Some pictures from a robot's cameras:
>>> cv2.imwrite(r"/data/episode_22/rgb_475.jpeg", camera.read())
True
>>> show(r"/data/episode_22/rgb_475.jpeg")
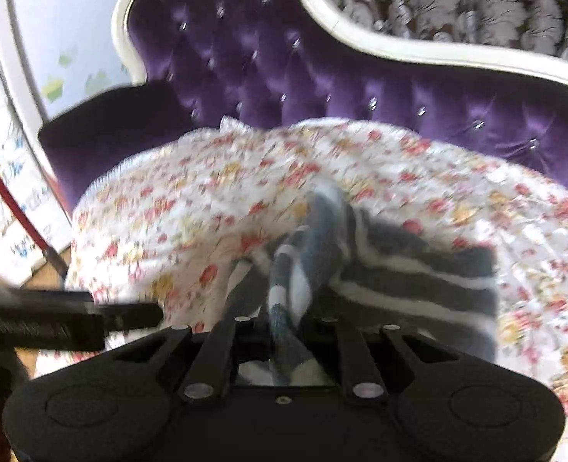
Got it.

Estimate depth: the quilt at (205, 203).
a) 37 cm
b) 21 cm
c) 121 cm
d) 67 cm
a
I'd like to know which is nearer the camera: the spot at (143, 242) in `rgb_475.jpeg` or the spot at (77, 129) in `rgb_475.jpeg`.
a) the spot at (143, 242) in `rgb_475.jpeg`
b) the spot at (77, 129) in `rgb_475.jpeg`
a
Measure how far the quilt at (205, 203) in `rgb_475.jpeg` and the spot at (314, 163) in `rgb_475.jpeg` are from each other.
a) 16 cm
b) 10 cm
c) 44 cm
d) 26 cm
a
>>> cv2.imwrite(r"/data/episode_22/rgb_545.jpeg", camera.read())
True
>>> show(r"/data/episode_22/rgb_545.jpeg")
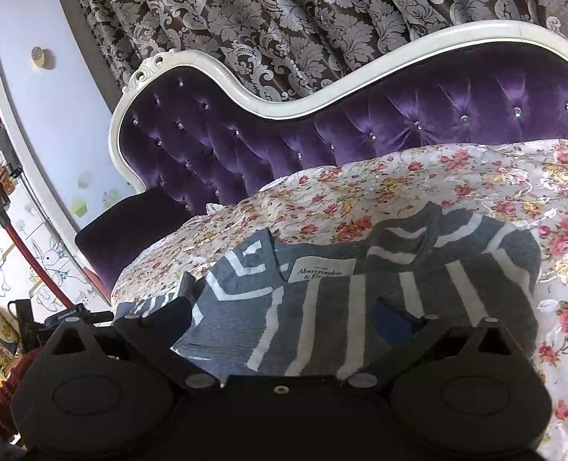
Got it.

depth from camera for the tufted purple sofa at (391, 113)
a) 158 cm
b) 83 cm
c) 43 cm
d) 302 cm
c
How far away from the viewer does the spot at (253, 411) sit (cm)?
5 cm
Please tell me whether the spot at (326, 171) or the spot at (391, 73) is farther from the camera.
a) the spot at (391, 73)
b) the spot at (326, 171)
b
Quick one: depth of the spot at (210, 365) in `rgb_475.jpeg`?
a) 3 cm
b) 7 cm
b
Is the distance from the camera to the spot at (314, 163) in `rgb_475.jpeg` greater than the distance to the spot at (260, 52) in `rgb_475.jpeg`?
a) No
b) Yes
a
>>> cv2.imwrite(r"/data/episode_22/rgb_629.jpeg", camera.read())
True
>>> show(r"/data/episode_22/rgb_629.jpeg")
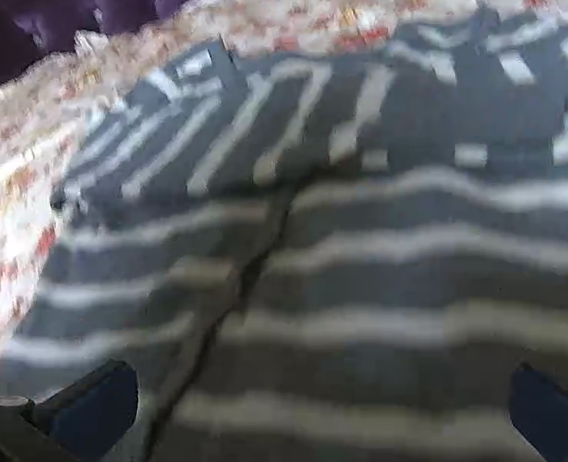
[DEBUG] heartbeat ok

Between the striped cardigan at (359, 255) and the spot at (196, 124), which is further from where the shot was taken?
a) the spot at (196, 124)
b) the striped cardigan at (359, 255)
a
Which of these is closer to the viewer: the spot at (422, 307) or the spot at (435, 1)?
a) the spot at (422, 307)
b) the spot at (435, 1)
a
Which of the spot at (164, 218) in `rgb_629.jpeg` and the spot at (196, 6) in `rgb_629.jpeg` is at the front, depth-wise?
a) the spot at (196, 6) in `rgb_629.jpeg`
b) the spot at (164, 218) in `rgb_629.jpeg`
b
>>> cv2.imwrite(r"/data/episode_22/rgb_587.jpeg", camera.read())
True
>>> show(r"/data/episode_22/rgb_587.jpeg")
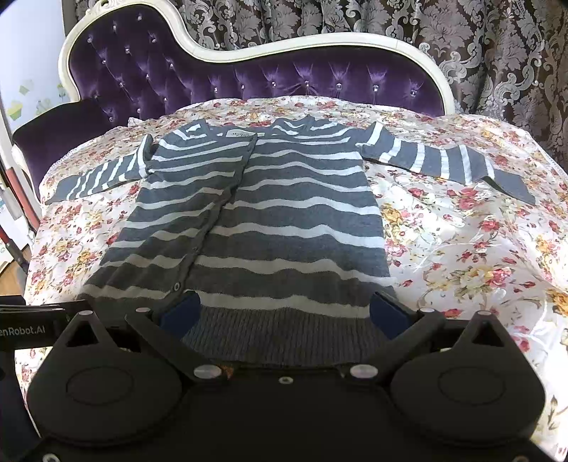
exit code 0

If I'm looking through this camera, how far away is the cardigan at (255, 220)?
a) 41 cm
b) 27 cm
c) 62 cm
b
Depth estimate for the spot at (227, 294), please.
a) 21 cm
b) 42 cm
a
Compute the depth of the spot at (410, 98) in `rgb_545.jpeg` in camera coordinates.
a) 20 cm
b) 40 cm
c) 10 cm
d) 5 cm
b
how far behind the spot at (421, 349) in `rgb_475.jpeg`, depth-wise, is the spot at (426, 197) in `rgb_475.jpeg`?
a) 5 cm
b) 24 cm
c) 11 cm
b
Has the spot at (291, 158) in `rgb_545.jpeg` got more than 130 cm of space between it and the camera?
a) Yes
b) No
b
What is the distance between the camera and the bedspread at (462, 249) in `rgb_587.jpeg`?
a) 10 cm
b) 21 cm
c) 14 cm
b
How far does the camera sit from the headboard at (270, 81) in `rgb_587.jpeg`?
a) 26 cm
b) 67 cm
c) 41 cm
b
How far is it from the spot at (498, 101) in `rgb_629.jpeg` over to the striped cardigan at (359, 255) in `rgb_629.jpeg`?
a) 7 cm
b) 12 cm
b
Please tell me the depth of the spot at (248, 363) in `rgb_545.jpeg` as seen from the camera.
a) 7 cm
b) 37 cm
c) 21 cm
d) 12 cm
c
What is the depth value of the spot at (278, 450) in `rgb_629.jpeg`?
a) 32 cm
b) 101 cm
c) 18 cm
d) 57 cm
c
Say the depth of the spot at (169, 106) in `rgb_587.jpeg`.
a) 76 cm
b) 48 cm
a
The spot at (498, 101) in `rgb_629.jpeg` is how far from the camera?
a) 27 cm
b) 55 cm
a
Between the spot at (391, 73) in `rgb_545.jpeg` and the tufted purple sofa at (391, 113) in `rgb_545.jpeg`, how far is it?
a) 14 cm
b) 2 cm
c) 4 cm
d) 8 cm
d
